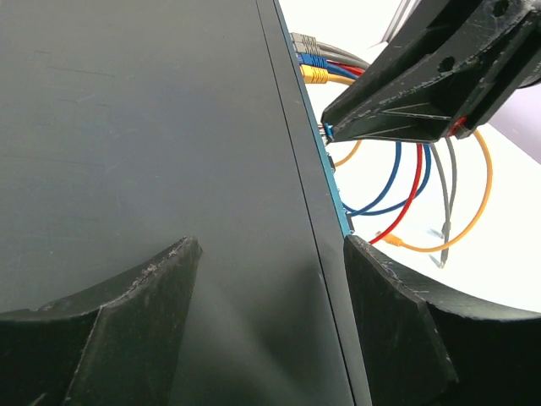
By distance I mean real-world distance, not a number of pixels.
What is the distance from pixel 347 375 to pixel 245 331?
4.6cm

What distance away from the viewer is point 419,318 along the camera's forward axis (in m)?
0.074

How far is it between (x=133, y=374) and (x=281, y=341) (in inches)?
2.64

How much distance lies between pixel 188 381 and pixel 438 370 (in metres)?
0.093

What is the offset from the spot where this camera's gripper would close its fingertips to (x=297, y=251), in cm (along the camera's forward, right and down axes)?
(1.0, 1.3, 0.4)

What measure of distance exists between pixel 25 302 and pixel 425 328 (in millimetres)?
142

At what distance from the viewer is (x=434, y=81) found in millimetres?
193

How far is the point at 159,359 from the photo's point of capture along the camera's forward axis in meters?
0.103

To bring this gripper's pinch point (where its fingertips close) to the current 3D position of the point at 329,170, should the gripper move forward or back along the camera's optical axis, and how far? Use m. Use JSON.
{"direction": "forward", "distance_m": 0.043}

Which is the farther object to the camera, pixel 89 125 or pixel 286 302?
pixel 89 125

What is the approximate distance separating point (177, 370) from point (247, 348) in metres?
0.028

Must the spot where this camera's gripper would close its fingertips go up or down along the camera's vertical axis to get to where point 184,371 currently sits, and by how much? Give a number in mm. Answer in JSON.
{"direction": "down", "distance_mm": 46}

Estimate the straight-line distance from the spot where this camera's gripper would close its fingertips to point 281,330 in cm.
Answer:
3.7

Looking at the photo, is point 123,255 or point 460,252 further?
point 460,252

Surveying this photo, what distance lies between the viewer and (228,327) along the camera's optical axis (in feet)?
0.444

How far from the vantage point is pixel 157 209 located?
0.157 metres

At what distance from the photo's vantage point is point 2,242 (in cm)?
13.7

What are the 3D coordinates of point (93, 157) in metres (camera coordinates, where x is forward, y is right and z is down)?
(0.165, -0.091, -0.024)

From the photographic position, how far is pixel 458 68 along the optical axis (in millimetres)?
188

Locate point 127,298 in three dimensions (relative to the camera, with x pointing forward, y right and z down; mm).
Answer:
(82, -36, 23)

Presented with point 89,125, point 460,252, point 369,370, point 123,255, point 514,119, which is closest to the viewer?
point 369,370

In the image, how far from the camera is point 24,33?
0.202 metres

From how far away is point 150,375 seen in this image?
9.6 cm

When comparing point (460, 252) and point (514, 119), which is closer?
point (460, 252)

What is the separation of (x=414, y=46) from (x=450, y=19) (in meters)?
0.024

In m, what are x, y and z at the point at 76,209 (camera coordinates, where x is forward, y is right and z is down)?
(0.150, -0.090, 0.002)

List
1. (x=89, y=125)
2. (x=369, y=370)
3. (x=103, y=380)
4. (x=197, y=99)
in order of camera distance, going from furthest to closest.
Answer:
(x=197, y=99)
(x=89, y=125)
(x=369, y=370)
(x=103, y=380)
